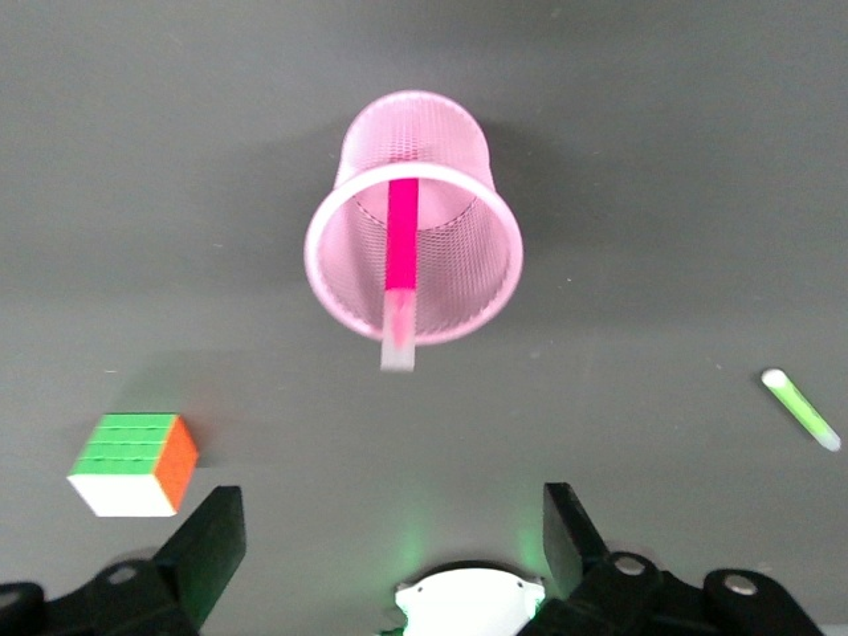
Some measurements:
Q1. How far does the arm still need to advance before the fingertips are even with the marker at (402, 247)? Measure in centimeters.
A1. 7.0

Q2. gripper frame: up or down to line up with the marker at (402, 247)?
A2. up

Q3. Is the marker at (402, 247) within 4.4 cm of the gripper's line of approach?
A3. no

